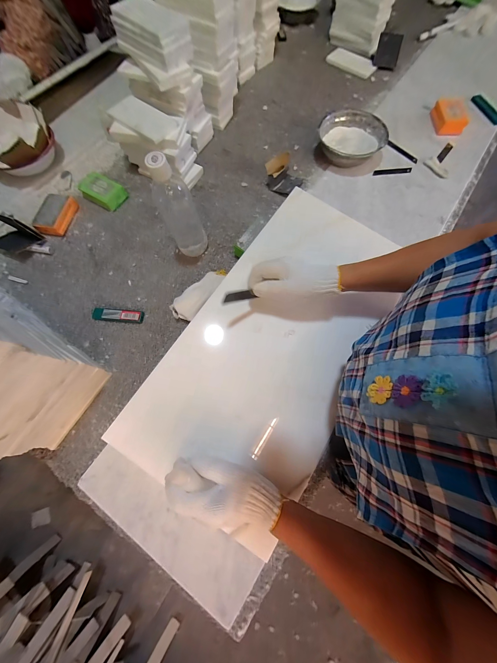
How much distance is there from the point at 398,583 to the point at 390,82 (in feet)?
3.84

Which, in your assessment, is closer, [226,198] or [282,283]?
[282,283]

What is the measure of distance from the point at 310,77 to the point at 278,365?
3.124 ft

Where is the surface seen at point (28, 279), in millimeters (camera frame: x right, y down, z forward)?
(-492, -116, 516)

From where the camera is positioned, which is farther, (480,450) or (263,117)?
(263,117)

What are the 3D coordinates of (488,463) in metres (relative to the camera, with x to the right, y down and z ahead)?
(0.134, 0.073, 0.129)

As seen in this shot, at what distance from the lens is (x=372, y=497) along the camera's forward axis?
0.20 meters

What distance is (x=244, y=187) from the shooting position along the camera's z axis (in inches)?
23.16

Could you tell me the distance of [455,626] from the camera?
204mm

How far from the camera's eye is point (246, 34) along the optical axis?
26.73 inches

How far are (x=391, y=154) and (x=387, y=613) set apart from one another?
85.4 cm

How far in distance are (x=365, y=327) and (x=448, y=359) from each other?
280mm

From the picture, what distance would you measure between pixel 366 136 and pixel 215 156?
395mm

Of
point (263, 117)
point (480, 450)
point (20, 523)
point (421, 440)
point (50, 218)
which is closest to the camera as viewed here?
point (480, 450)

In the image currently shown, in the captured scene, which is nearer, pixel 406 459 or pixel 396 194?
pixel 406 459

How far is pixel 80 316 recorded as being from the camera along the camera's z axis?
0.48 metres

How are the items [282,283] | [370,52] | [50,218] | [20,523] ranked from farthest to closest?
[20,523] > [370,52] > [50,218] > [282,283]

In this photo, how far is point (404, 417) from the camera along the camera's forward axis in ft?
0.56

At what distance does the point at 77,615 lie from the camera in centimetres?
81.2

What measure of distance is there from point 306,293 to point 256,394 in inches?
7.30

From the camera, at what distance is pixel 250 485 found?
29.8 cm

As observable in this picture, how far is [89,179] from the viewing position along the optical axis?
567 millimetres

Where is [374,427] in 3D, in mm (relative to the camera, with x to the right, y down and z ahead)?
(109, 83, 199)
